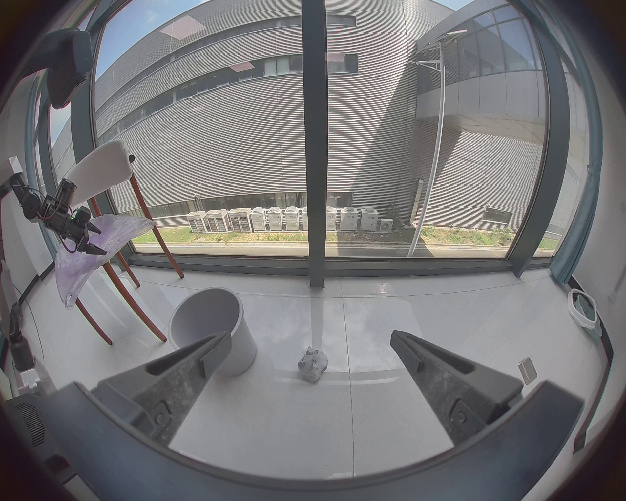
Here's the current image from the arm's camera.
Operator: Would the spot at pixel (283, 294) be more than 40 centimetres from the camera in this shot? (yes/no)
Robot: yes
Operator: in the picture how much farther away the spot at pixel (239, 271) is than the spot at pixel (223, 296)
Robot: The spot at pixel (239, 271) sits deeper in the scene than the spot at pixel (223, 296), by 39.1 centimetres.
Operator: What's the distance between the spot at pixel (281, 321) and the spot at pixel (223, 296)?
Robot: The spot at pixel (223, 296) lies at a distance from the spot at pixel (281, 321) of about 26.1 centimetres.
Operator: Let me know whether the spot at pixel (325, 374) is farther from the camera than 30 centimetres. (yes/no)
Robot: yes
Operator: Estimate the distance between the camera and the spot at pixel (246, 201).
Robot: The camera depth at the spot at pixel (246, 201) is 75.8 centimetres.
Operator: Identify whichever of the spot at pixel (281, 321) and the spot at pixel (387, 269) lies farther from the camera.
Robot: In this photo, of the spot at pixel (281, 321) and the spot at pixel (387, 269), the more distant one is the spot at pixel (387, 269).
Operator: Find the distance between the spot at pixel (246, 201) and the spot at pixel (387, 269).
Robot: distance from the spot at pixel (246, 201) to the spot at pixel (387, 269) is roughly 77.3 centimetres
